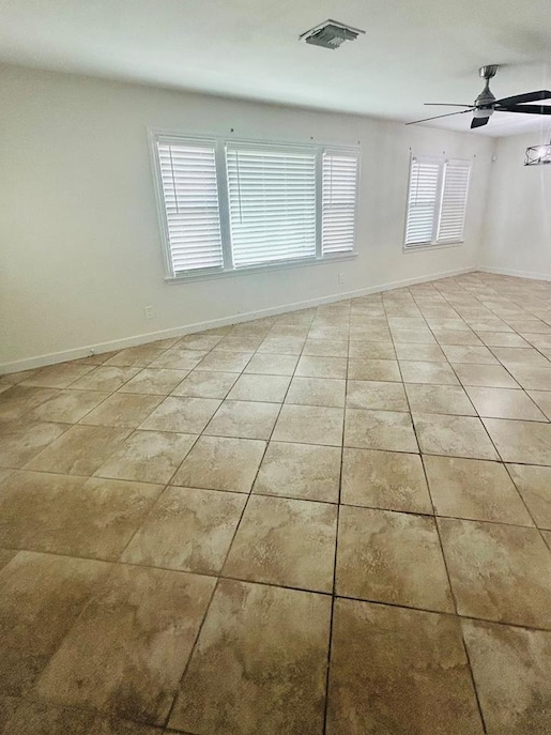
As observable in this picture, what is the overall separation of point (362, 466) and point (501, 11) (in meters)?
2.76

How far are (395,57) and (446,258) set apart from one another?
4469 millimetres

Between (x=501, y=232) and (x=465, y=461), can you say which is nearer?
(x=465, y=461)

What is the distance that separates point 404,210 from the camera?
5206 millimetres

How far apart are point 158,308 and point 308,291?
6.64ft

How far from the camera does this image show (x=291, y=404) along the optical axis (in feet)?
8.50

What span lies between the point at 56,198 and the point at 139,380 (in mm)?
1739

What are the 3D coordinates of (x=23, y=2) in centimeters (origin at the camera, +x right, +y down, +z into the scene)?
(-135, -196, 176)

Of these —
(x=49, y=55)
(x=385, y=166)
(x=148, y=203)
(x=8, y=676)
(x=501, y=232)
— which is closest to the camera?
(x=8, y=676)

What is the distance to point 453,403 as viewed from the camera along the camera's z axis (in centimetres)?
250

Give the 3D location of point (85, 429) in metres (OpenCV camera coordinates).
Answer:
(-1.27, 0.40, 2.45)

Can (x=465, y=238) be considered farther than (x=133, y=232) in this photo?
Yes

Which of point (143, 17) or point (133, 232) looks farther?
point (133, 232)

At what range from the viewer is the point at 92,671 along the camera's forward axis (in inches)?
48.4

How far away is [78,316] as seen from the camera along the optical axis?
344 centimetres

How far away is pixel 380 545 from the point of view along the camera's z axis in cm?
155

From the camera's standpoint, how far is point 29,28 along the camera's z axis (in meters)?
2.03

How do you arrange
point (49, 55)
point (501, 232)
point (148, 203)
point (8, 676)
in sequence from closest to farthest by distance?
1. point (8, 676)
2. point (49, 55)
3. point (148, 203)
4. point (501, 232)

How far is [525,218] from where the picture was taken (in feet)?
19.1

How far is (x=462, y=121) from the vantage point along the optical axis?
458 centimetres

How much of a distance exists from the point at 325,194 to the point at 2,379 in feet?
13.3

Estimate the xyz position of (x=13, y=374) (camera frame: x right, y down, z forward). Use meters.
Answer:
(-2.34, 0.04, 3.26)

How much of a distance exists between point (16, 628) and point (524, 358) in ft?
12.5
